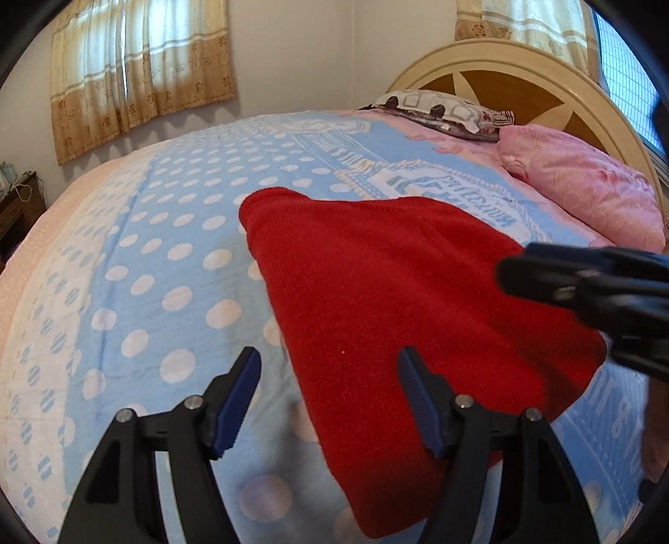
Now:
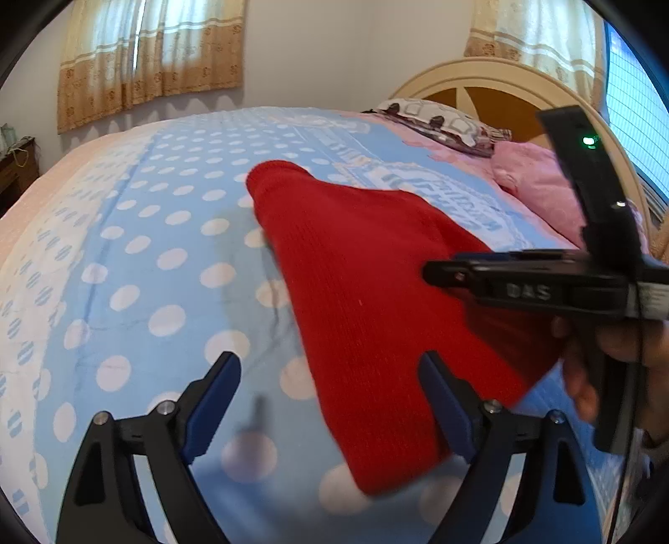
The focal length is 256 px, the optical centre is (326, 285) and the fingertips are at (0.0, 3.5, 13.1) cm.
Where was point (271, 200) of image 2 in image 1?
[262, 234]
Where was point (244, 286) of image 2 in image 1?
[250, 324]
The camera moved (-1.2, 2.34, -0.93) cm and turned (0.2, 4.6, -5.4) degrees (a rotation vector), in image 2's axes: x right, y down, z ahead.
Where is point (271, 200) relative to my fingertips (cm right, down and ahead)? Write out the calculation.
Same point in image 1: (262, 234)
Lens distortion: too large to triangulate
Depth by eye ~ 19.8 cm
Right of the camera ~ -4.5 cm
Down from the camera ~ -6.9 cm
From the fingertips = (right, down, depth) - fingertips = (-4.5, -6.9, 19.8) - (0.0, 3.5, 13.1) = (-4.5, -10.4, 6.7) cm
Would closing now pinch that exact spot? no
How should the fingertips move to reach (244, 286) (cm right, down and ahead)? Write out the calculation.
Same point in image 1: (250, 324)
Lens distortion: small
With the camera's turn undone = (250, 324) rotated by (-0.2, -4.6, 5.4) degrees = (224, 318)
Shift in y = 318 - 286 = 32 px
Pixels from centre = 318 - 285 = 33 px
Depth = (focal length * move down - pixels from centre * move ahead) / shift = (256 * 2.34 - 33 * (-0.93)) / 32 = (599.04 - (-30.69)) / 32 = 629.73 / 32 = 19.7 cm
Right of the camera ~ -6.6 cm
Down from the camera ~ 0.1 cm
From the fingertips = (right, down, depth) - fingertips = (-6.6, 0.1, 19.7) - (0.0, 3.5, 13.1) = (-6.6, -3.4, 6.6) cm
Would closing now pinch that exact spot? no
